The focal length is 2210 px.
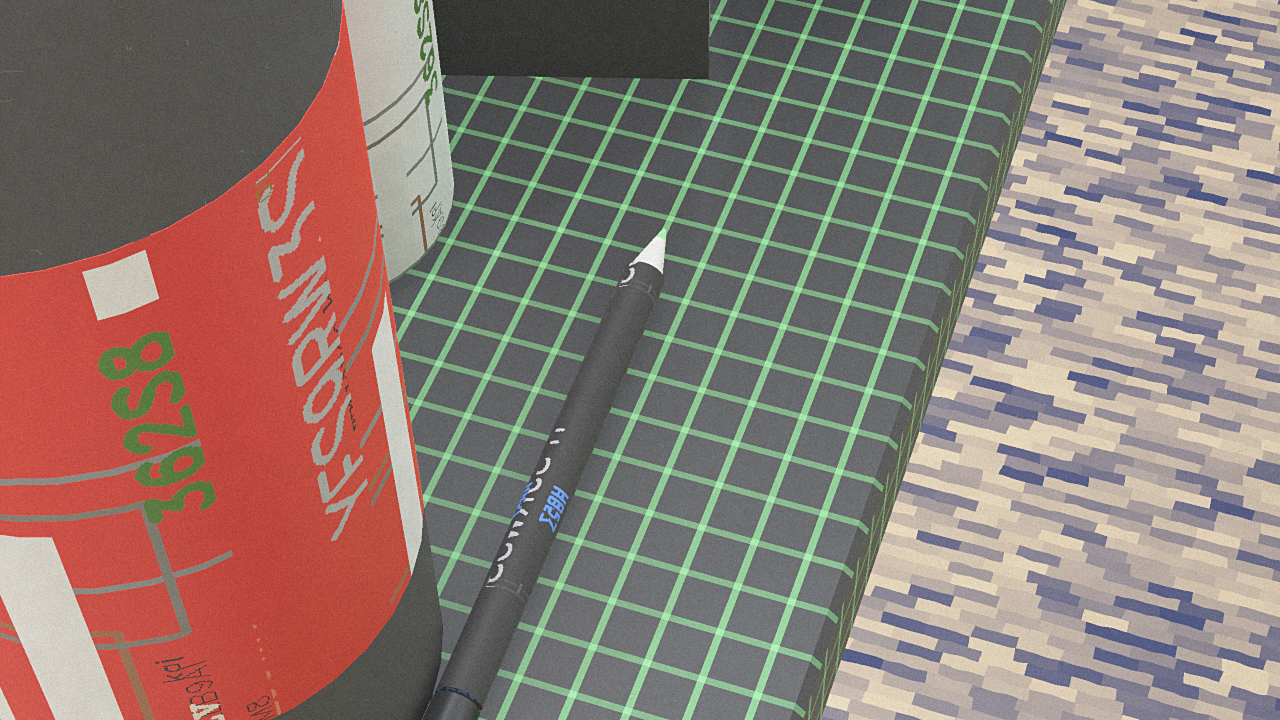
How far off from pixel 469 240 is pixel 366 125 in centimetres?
5.5

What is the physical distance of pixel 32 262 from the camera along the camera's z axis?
26.6cm

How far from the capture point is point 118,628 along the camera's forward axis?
327mm

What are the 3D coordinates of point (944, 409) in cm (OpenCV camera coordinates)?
(22.4, 3.6, 163.0)

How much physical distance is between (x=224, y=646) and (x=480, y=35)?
20.2 cm

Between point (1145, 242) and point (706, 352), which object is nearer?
point (706, 352)

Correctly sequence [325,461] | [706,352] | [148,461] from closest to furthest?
[148,461] → [325,461] → [706,352]

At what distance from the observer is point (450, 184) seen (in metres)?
0.47

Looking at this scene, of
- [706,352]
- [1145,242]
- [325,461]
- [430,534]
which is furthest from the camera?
[1145,242]

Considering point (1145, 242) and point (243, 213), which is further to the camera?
point (1145, 242)

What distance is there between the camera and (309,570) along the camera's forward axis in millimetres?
338

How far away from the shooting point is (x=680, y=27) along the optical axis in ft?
1.63

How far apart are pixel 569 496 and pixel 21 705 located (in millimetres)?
118

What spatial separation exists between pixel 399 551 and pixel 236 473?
6.0 cm

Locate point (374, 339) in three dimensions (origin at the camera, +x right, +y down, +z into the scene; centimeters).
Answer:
(-4.0, -0.3, 33.0)

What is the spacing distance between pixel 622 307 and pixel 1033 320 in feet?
4.15

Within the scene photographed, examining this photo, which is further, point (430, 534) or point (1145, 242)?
point (1145, 242)

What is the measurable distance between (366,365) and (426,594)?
2.93 inches

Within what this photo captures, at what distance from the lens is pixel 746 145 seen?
0.49 meters

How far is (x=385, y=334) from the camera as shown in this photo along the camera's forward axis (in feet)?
1.10

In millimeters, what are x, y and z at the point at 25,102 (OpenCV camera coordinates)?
(-69, -29, 247)

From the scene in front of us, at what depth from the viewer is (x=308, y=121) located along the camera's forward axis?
0.28 meters

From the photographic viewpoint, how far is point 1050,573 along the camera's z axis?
153.8cm
